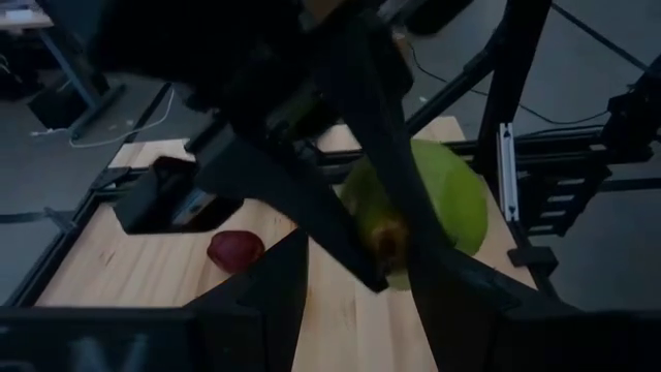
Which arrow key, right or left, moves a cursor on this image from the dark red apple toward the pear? right
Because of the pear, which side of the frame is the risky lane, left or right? right
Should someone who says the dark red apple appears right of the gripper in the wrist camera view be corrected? yes
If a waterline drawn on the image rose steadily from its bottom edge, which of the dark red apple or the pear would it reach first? the dark red apple
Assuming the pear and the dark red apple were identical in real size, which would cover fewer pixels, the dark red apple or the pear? the dark red apple
